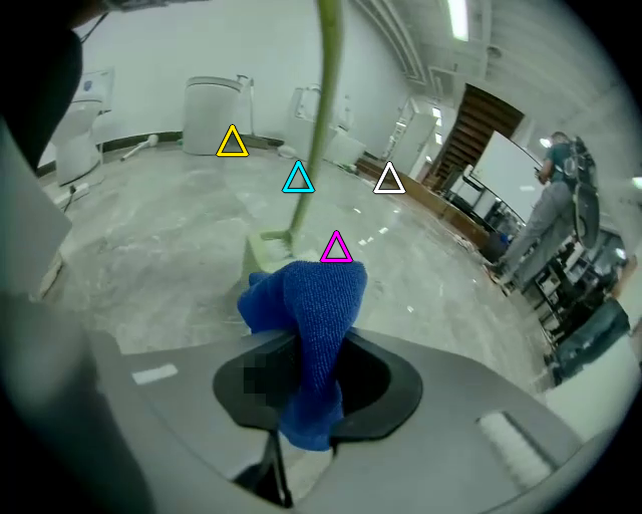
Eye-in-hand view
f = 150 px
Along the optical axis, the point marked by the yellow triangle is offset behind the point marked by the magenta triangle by 30.9 in.
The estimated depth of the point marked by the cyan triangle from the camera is 34.1 in.
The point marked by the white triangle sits 97.6 in from the camera.
